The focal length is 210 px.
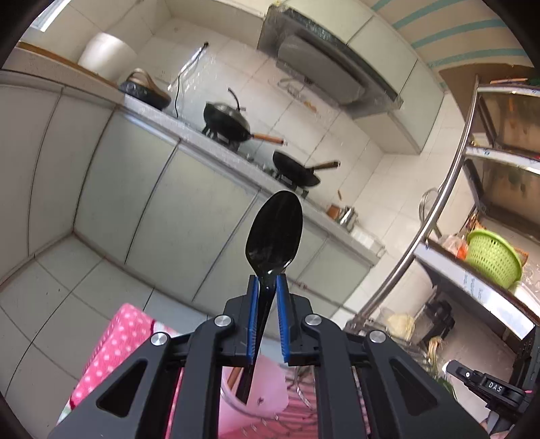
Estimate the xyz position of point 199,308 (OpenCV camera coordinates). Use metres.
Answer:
(-0.361, 0.422, 1.005)

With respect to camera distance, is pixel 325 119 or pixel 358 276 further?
pixel 325 119

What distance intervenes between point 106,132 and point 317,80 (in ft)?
4.300

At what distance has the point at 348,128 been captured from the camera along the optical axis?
137.4cm

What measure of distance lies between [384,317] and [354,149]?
130.7cm

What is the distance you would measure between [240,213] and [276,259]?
757mm

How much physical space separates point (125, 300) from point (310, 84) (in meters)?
1.717

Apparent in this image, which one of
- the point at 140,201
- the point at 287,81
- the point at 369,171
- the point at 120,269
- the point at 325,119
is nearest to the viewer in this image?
the point at 140,201

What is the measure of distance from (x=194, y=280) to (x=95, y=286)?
508 mm

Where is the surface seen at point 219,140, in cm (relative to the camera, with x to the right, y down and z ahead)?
(-26.4, -47.4, 103.1)

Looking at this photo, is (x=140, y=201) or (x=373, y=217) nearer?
(x=140, y=201)

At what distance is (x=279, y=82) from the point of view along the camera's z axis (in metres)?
1.194

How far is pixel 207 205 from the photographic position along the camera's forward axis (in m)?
0.839

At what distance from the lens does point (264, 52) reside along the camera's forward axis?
3.570ft

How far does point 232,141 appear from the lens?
1.044 metres

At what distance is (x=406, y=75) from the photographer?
0.880m

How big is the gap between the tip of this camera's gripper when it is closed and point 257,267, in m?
0.012

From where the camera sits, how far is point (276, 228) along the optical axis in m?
0.133

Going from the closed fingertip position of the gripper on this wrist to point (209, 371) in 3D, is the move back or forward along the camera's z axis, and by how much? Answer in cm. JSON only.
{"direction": "back", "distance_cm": 8.0}

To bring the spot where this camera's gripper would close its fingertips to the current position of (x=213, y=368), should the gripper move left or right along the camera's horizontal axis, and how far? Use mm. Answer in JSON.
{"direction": "left", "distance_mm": 17}

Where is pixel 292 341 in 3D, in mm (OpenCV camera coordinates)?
(9, 43, 70)

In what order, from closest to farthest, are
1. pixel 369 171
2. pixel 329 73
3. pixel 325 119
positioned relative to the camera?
pixel 329 73
pixel 325 119
pixel 369 171

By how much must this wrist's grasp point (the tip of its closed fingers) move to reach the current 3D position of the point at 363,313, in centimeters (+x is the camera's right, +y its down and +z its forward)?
(29.3, 22.5, 42.3)

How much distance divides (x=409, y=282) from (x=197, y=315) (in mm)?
1108

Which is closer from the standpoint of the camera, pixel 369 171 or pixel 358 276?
pixel 358 276

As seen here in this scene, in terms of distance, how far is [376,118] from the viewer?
1.117 m

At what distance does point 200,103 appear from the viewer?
3.797ft
